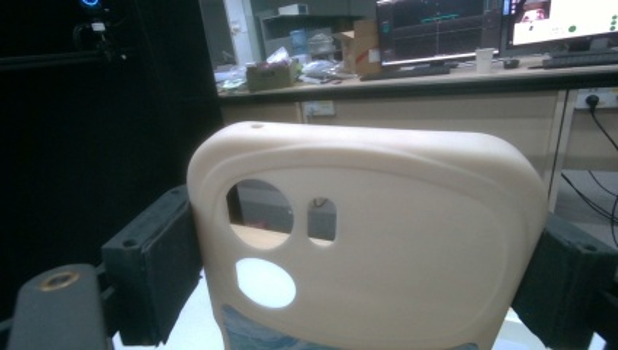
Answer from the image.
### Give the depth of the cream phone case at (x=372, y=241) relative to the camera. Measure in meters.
Approx. 0.074 m.

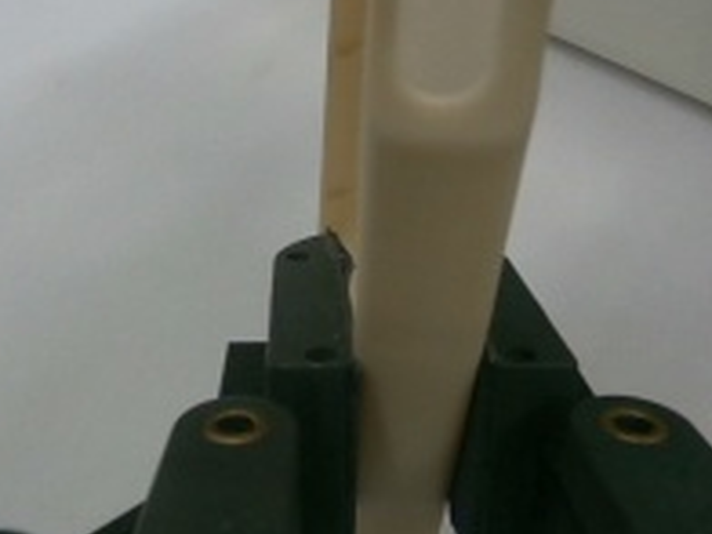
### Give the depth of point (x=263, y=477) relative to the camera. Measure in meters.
Approx. 0.066 m.

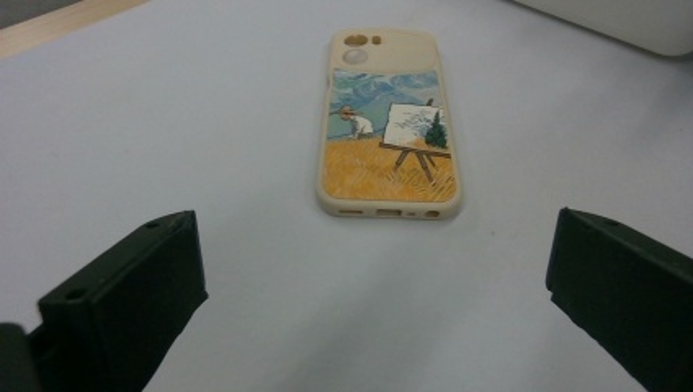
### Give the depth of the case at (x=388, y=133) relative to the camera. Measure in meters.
Approx. 0.216 m.

